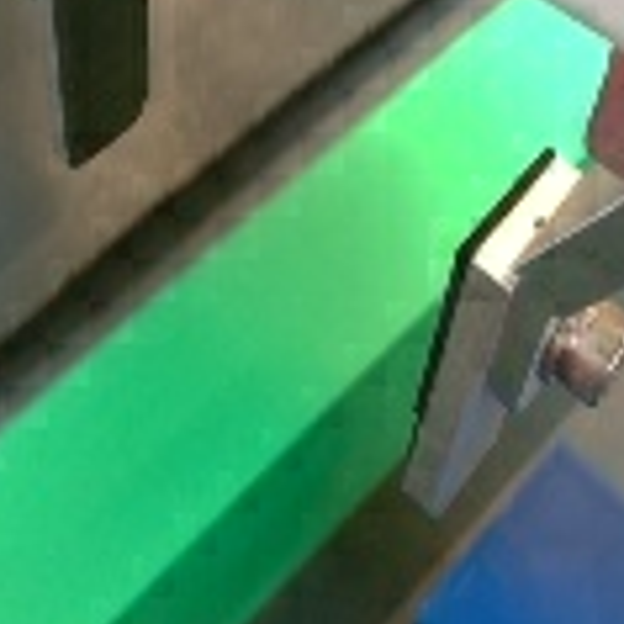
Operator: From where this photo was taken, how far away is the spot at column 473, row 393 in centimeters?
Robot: 12.7
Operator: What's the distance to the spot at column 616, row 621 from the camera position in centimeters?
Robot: 12.8
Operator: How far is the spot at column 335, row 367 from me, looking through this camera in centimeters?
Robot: 15.3
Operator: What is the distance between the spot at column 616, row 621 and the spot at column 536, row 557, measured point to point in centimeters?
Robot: 1.3
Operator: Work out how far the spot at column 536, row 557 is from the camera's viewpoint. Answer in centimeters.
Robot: 13.3
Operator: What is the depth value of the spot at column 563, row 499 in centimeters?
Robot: 13.9
